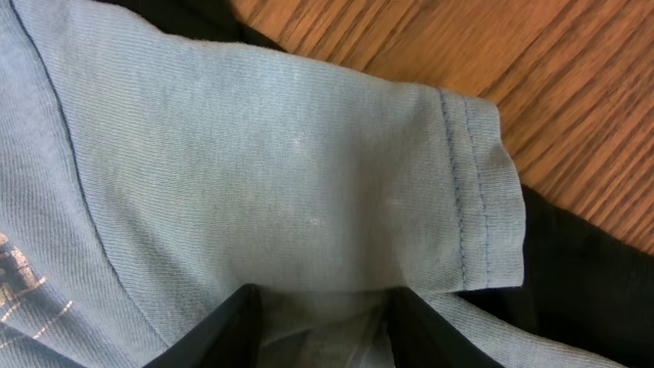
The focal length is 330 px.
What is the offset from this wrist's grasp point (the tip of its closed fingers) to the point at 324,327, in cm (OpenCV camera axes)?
(0.0, 0.7, 0.1)

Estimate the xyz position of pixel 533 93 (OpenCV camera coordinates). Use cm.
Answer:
(7.0, -3.0, 11.0)

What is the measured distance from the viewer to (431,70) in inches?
4.30

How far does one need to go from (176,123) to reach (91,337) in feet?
0.214

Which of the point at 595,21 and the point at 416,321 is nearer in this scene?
the point at 416,321

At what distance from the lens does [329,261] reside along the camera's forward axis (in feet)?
0.308

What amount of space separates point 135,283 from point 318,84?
76 mm

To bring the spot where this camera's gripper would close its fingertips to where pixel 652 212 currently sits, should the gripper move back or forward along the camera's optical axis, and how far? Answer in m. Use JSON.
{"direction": "forward", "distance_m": 0.018}

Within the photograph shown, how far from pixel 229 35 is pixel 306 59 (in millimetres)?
30

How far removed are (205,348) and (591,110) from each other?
13.3 centimetres

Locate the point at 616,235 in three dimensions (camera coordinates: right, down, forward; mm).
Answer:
(101, 18, 113)

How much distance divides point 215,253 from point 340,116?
0.172 ft

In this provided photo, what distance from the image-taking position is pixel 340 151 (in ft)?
0.307

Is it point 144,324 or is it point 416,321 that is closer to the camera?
point 416,321

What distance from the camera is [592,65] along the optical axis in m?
0.109

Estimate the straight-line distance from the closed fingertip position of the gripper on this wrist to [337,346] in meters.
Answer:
0.014

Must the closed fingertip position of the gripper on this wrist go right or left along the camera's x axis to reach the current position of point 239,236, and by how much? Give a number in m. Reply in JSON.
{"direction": "left", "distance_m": 0.024}

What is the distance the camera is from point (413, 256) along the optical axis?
0.093m

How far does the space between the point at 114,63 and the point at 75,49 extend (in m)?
0.011

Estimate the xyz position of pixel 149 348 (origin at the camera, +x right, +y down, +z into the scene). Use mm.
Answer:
(-50, 47, 93)

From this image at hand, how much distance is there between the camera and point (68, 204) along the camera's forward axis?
3.62 inches

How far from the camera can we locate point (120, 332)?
0.093 meters

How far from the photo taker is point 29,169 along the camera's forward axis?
0.301 ft

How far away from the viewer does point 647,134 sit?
0.363ft
